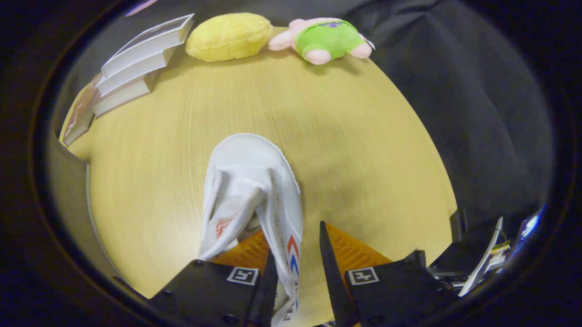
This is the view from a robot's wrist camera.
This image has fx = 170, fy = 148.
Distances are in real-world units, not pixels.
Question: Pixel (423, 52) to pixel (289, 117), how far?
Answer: 80.9 cm.

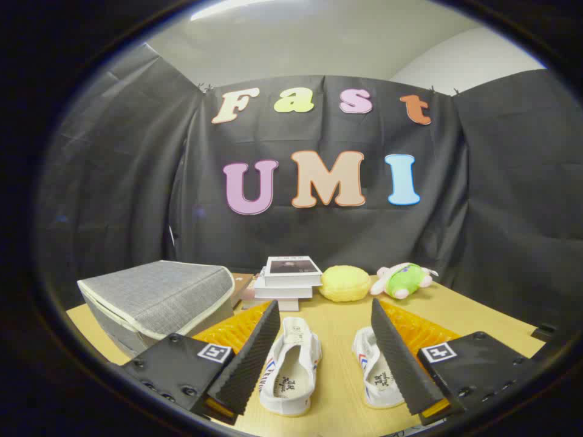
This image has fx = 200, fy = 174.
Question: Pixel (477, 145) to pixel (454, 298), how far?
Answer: 100.8 cm.

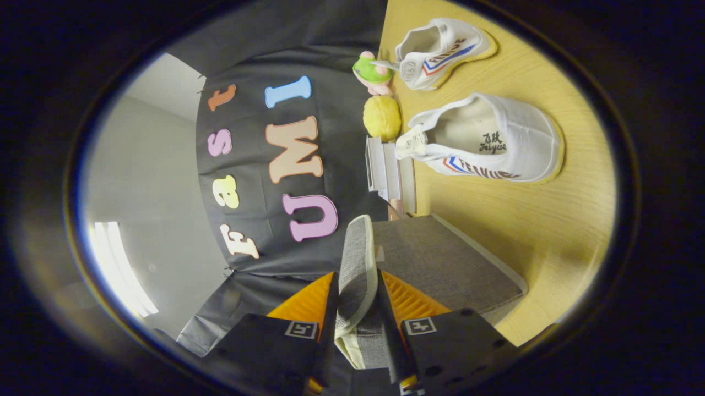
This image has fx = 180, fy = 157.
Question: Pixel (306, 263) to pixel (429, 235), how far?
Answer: 109.6 cm.

